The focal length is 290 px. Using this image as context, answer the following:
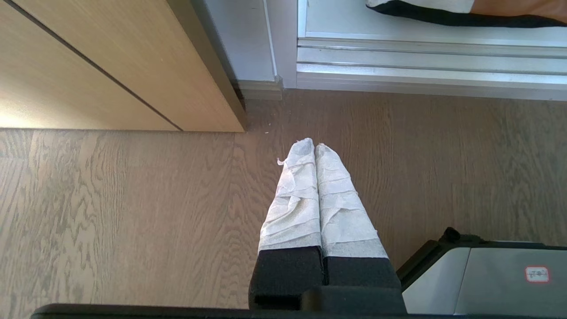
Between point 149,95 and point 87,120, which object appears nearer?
point 149,95

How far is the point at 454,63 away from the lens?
0.682m

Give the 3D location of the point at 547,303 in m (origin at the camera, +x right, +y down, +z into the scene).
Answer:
(0.380, 0.202, 0.415)

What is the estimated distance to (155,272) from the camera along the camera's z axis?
0.677m

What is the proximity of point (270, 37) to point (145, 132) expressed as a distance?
419 mm

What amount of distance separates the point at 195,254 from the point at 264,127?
351mm

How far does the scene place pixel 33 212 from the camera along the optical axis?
0.705 metres

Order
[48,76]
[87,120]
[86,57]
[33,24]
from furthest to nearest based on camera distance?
[87,120]
[48,76]
[86,57]
[33,24]

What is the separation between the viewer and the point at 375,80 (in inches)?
27.74

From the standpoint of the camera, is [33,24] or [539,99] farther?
[539,99]

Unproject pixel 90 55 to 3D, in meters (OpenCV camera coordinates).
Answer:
(-0.256, -0.144, 0.378)

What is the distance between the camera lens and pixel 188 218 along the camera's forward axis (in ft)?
2.295

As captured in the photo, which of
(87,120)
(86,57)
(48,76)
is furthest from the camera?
(87,120)

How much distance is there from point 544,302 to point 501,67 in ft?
1.709

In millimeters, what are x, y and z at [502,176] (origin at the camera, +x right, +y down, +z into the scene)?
(538, 31, 705)

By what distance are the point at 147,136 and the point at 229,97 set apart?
1.042 ft

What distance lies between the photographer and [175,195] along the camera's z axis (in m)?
0.710

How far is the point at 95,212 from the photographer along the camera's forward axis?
2.312 feet

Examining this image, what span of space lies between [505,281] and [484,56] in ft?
1.734

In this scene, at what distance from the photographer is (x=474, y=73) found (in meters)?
0.674

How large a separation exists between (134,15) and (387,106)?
2.013 ft

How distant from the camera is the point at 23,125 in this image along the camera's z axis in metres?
0.718

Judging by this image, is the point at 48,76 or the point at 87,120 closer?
the point at 48,76
